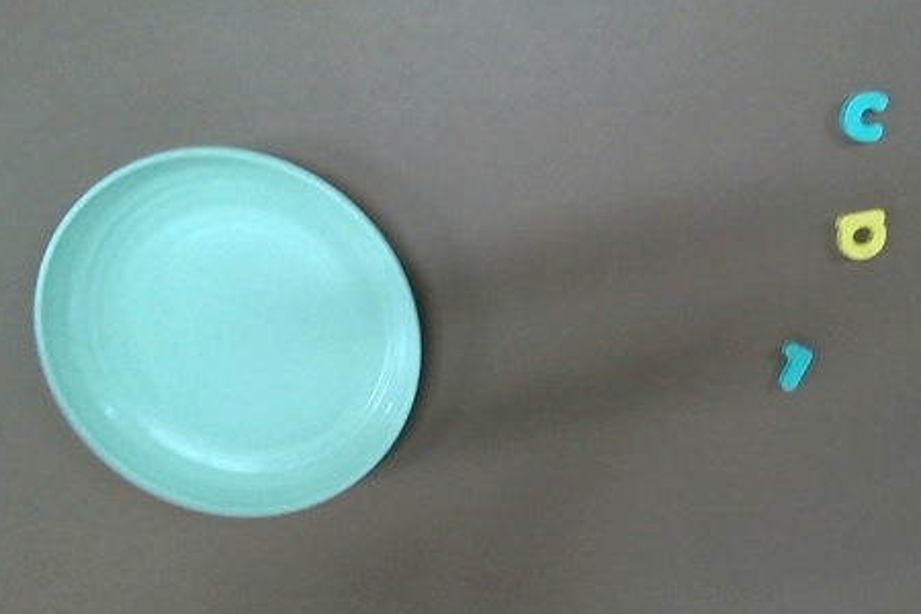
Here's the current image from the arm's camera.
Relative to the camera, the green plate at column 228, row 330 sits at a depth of 425 mm.
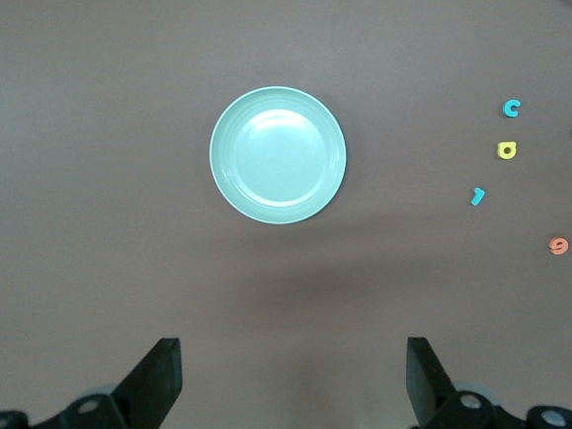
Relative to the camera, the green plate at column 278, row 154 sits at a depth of 568 mm.
